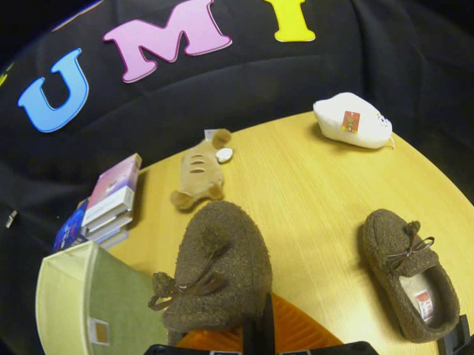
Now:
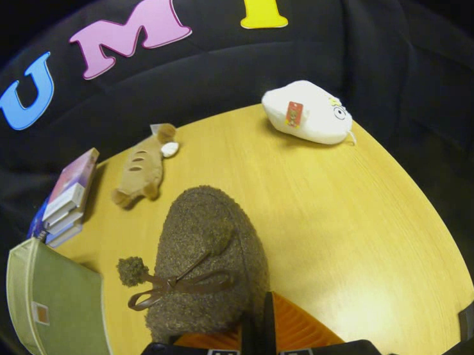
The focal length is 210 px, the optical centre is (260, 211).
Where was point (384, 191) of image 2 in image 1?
[426, 186]
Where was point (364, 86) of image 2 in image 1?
[385, 96]
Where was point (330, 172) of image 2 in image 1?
[382, 171]
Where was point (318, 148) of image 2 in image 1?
[365, 152]
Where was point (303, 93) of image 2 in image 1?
[348, 103]
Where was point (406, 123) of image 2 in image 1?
[425, 129]
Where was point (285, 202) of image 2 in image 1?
[352, 197]
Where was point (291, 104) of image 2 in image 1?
[347, 113]
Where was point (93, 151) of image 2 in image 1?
[136, 156]
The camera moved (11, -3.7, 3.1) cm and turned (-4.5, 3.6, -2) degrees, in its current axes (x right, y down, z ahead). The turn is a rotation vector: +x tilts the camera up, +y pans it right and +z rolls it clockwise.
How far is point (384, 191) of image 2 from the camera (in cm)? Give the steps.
In image 1: (426, 186)
Lens distortion: too large to triangulate
Depth: about 32.1 cm
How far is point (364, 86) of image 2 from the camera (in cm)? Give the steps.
In image 1: (385, 96)
Lens distortion: too large to triangulate
Depth: about 63.0 cm
